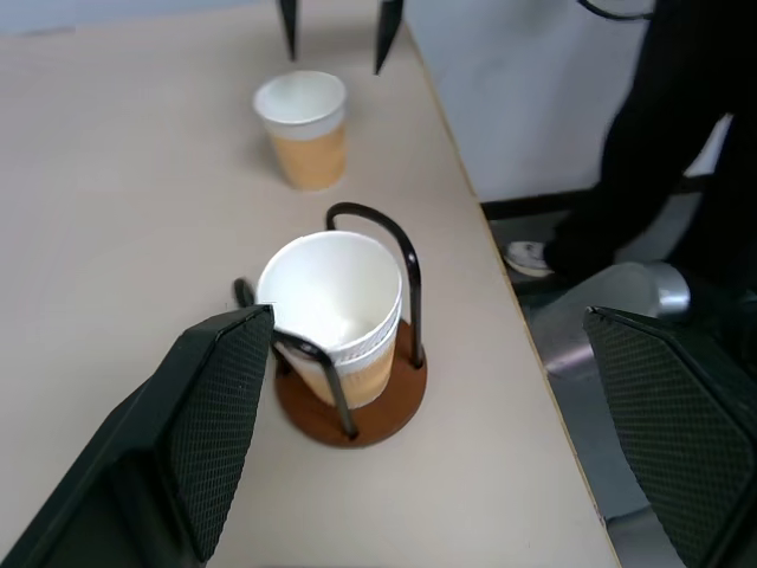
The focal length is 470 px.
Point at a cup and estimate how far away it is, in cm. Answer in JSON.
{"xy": [298, 105], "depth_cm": 37.7}
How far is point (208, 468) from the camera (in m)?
0.07
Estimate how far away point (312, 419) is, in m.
0.29
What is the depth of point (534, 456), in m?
0.29
